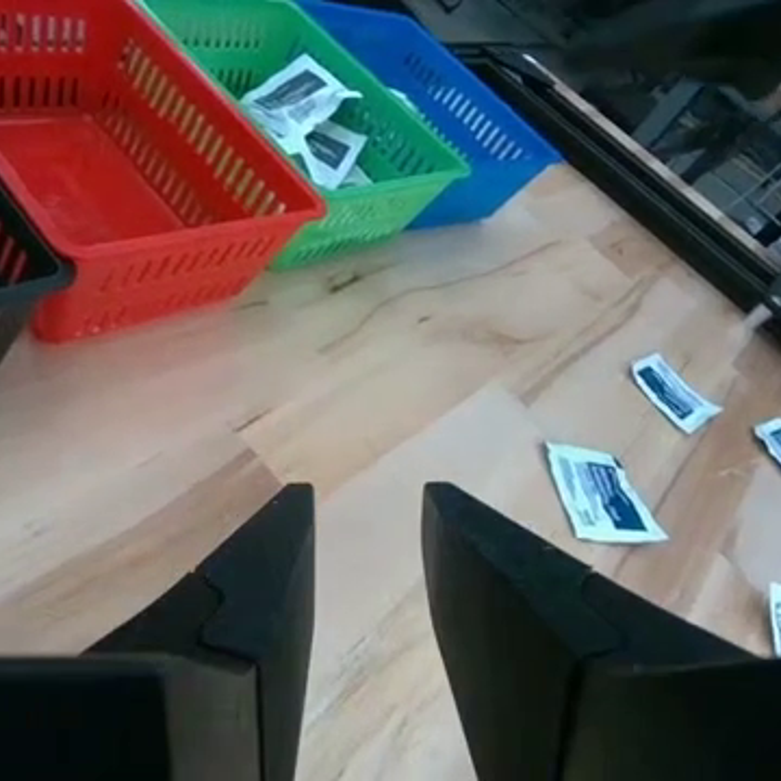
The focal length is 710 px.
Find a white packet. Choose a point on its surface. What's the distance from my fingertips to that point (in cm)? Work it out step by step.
Where the fingertips would meet: at (373, 520), depth ≈ 11.0 cm
White packet: at (604, 508), depth ≈ 31.5 cm
Forward = object depth - fingertip depth = 31.5 - 11.0 = 20.5 cm
Right of the fingertips ≈ 12.3 cm
Down from the fingertips ≈ 3.1 cm
Total distance = √(forward² + right² + down²) = √(20.5² + 12.3² + 3.1²) = 24.1 cm
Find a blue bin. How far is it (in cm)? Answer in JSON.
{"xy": [387, 42], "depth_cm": 46.1}
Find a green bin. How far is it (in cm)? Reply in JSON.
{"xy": [244, 40], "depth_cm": 37.9}
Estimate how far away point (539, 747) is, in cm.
6.6
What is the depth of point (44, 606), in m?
0.188
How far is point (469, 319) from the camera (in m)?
0.370
